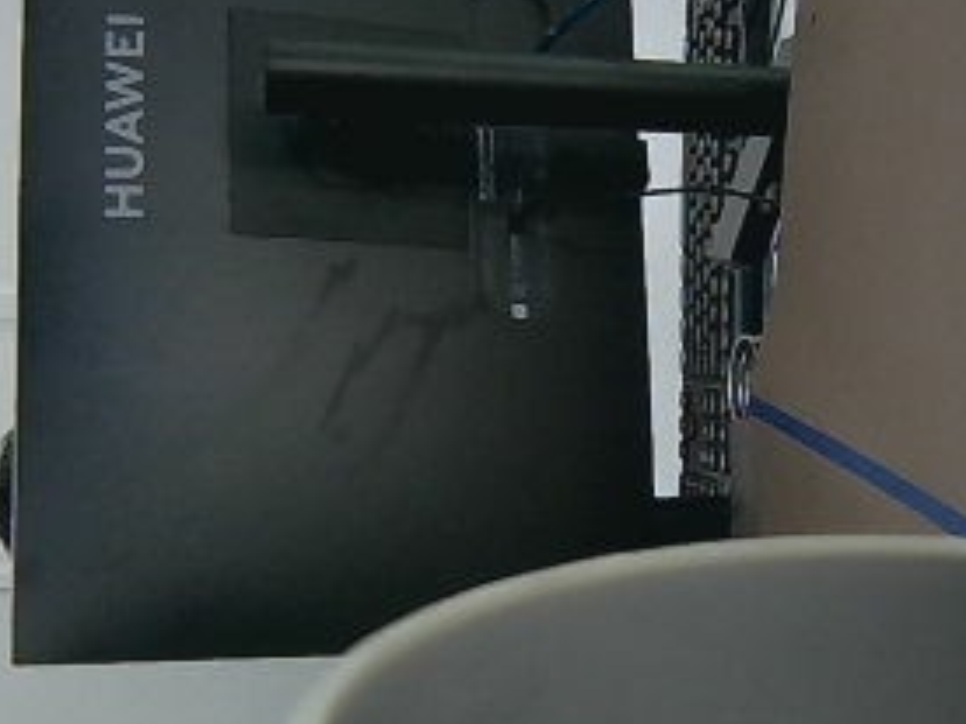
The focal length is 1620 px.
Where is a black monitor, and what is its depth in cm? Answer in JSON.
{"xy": [334, 341], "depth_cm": 82.0}
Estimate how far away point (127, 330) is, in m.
0.79
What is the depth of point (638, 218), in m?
0.89
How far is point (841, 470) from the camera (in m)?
0.70
